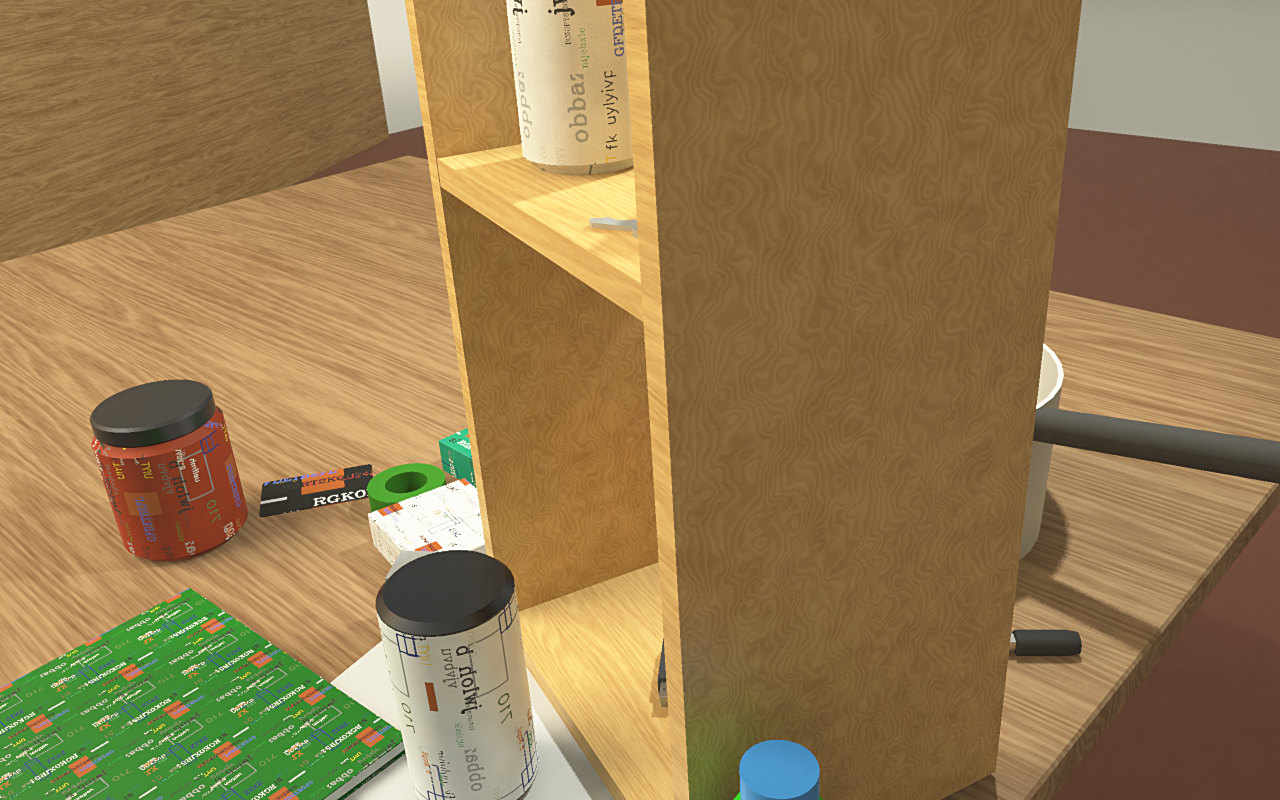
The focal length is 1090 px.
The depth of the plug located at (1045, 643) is 62.5 centimeters.
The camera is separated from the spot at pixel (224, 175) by 430.7 centimeters.
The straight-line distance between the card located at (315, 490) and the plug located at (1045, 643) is 54.3 centimeters.
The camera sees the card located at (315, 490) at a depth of 85.4 centimeters.
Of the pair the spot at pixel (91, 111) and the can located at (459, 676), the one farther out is the spot at pixel (91, 111).
